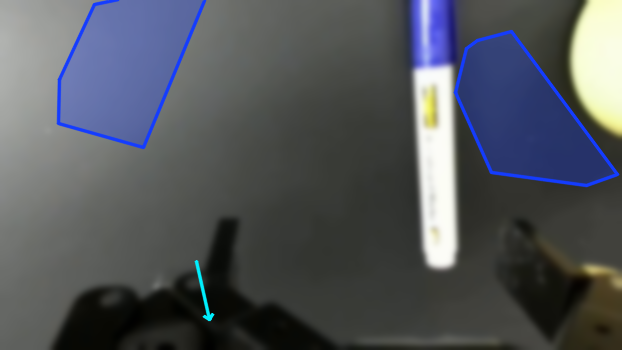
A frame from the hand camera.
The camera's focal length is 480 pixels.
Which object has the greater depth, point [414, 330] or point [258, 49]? point [414, 330]
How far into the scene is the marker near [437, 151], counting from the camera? roughly 217 mm
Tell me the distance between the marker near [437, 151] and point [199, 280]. roughly 137 mm
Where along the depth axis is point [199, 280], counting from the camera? roughly 113 mm
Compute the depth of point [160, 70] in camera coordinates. roughly 217 mm
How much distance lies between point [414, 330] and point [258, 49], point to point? roughly 164 mm
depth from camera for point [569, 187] roughly 238 mm
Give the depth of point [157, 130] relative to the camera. roughly 224 mm
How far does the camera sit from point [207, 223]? roughly 237 mm
